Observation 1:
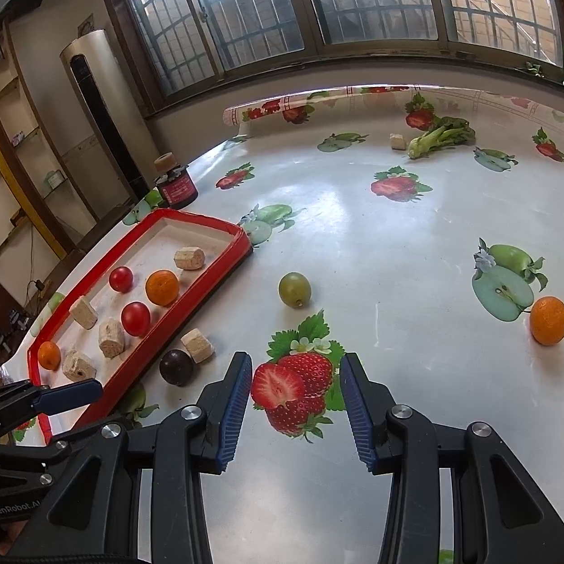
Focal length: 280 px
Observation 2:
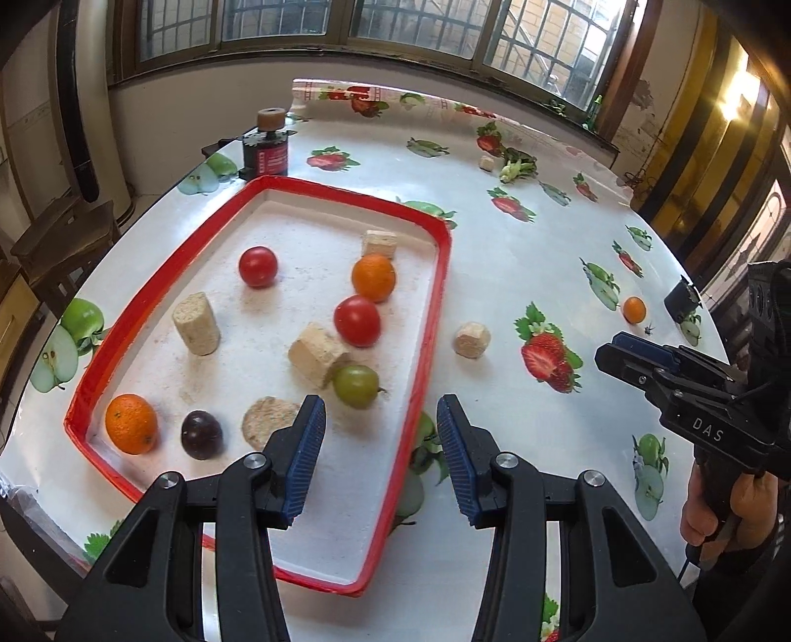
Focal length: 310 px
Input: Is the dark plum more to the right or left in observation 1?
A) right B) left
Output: B) left
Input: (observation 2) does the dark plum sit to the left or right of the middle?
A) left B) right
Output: A) left
